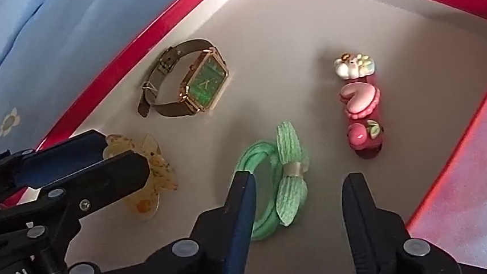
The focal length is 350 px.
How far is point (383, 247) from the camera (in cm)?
7.9
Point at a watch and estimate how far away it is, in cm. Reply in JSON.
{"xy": [202, 84], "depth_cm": 19.8}
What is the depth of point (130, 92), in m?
0.235
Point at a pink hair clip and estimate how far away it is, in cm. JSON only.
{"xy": [360, 94], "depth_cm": 16.0}
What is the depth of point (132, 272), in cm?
7.2
